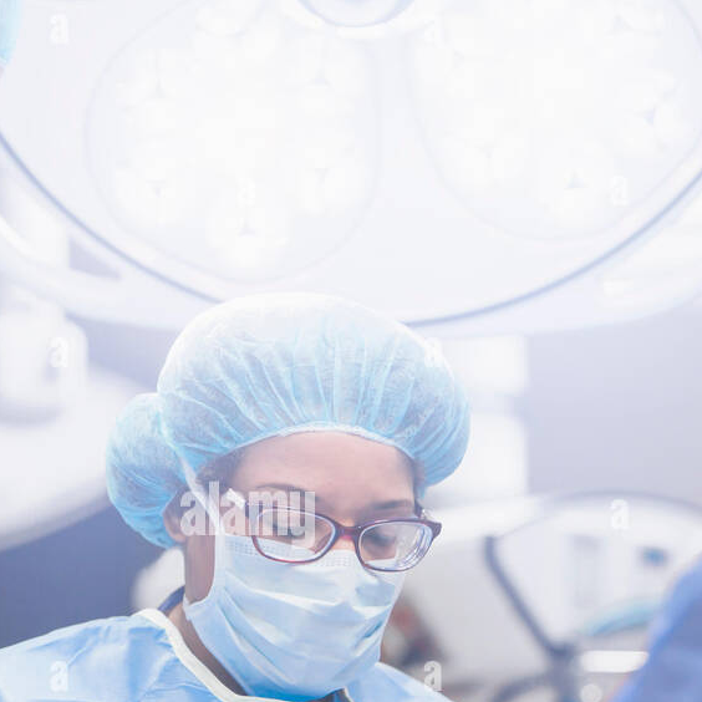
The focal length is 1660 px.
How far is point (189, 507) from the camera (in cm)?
119.1
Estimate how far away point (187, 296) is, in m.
1.205
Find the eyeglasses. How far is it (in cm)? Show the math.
Pixel: (326, 533)
Opposite edges: (245, 529), (431, 544)
Apparent span = sqrt((431 - 245)**2 + (544 - 529)**2) = 187 px
Physical span ~ 13.1 cm
Distance from the camera = focal length * physical span / apparent span = 1660 * 13.1 / 187 = 116.3 cm
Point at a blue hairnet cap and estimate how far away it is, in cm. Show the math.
Pixel: (281, 397)
Opposite edges: (113, 432), (447, 365)
Apparent span = sqrt((447 - 113)**2 + (432 - 365)**2) = 341 px
Physical span ~ 23.9 cm
Distance from the camera = focal length * physical span / apparent span = 1660 * 23.9 / 341 = 116.3 cm
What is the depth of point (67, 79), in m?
1.209
